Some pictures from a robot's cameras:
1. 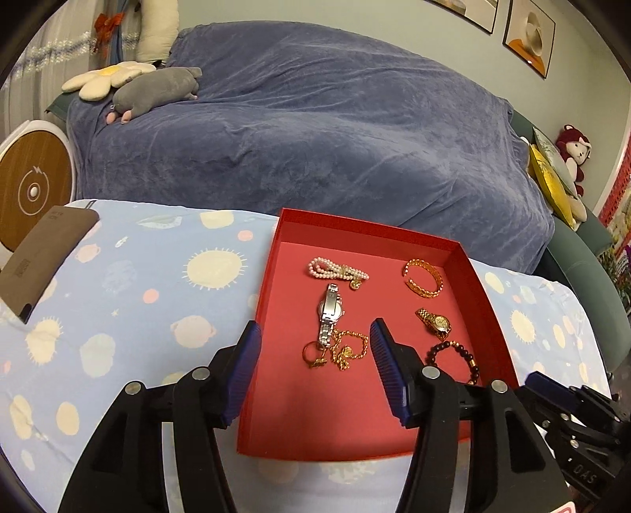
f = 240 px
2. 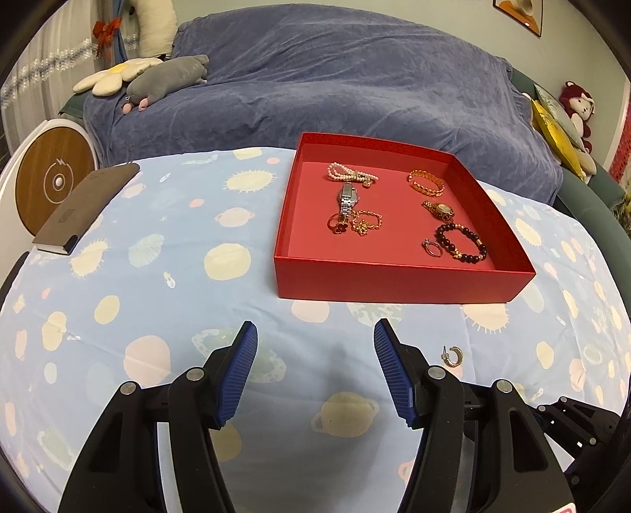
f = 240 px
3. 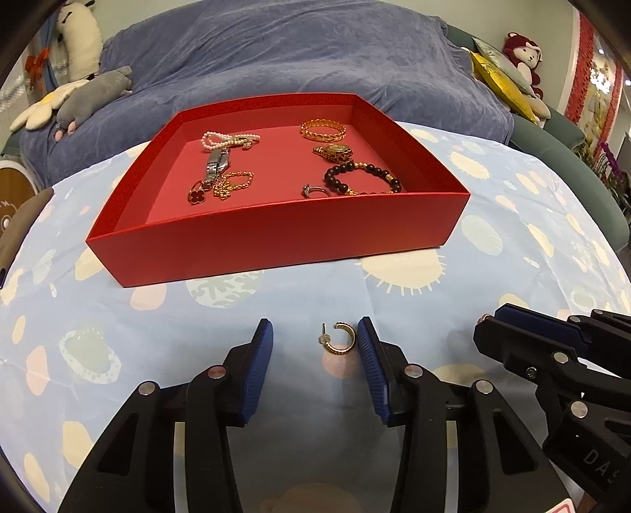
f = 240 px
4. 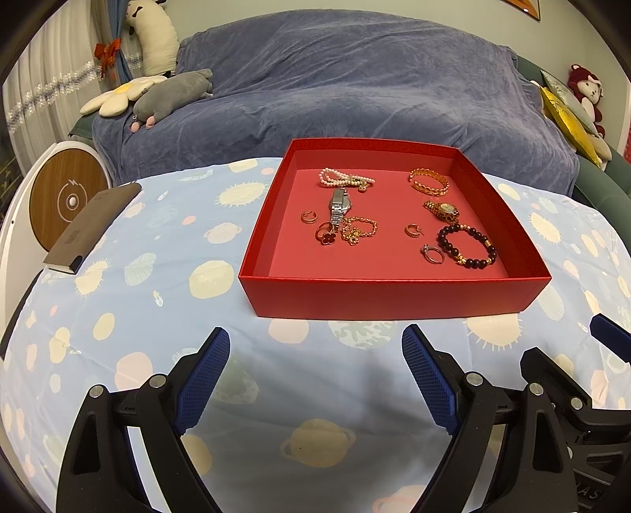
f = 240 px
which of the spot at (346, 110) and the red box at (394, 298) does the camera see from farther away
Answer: the spot at (346, 110)
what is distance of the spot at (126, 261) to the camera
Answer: 23.2cm
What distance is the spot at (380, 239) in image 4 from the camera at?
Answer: 23.4cm
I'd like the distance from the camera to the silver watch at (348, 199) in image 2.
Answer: 27.1cm
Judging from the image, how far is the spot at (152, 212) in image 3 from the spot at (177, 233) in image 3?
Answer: 10.9cm
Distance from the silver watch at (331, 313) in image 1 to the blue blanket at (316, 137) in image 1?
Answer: 60.6cm
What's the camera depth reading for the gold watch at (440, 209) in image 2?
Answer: 26.8cm
